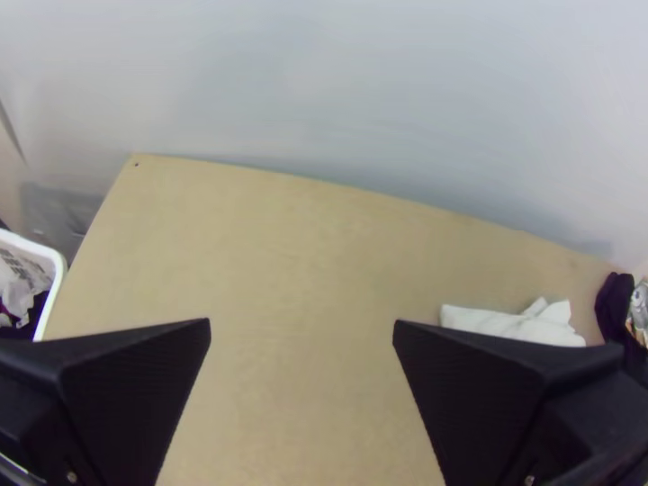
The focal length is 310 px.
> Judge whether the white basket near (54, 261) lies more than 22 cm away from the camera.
Yes
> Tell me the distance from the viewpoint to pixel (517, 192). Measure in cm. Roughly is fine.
About 50 cm.
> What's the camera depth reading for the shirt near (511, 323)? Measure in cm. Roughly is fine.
It's about 40 cm away.
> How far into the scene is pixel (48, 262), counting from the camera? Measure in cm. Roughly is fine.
36 cm from the camera.
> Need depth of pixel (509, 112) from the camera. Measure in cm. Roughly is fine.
About 36 cm.
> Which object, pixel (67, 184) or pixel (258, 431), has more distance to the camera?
Pixel (67, 184) is further away.
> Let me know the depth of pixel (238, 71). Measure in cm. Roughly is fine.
Close to 35 cm.
